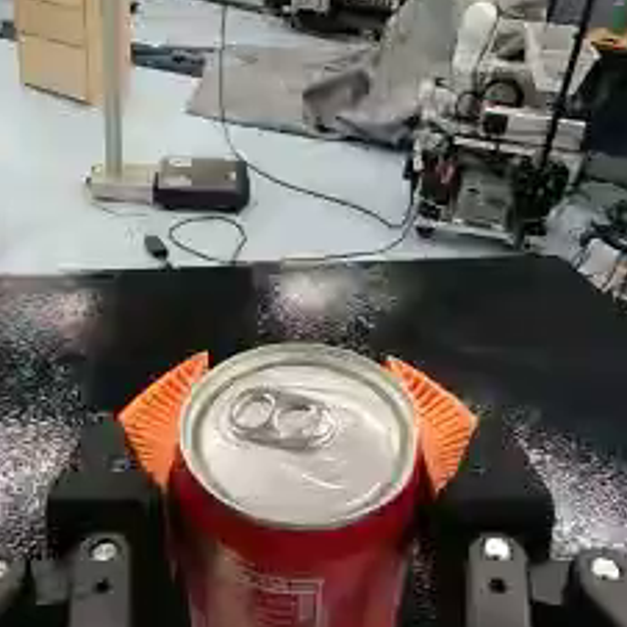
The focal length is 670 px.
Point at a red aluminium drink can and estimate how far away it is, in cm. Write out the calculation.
Location: (295, 473)
Endpoints: (182, 546), (406, 555)
Size in pixels = sqrt((406 - 182)**2 + (555 - 546)**2) = 224 px
Actual size ~ 4.9 cm
Depth = focal length * actual size / size in pixels = 670 * 4.9 / 224 = 14.7 cm
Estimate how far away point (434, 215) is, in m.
2.496
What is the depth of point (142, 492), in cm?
13.9
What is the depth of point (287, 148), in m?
3.161
